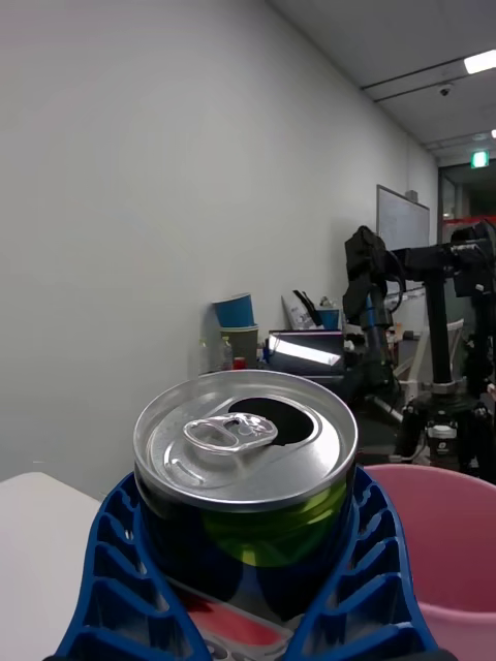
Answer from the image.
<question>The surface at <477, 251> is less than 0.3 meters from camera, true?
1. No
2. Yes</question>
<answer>1</answer>
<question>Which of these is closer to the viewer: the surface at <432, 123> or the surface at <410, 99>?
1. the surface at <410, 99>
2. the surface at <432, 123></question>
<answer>1</answer>
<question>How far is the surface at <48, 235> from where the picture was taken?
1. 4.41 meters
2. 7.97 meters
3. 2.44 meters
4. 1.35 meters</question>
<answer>4</answer>
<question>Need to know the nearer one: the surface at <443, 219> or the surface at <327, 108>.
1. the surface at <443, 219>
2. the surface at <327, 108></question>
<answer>2</answer>
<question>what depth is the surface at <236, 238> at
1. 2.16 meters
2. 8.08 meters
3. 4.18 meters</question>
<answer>1</answer>
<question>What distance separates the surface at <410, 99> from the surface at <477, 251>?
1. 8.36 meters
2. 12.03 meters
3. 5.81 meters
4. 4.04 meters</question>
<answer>4</answer>
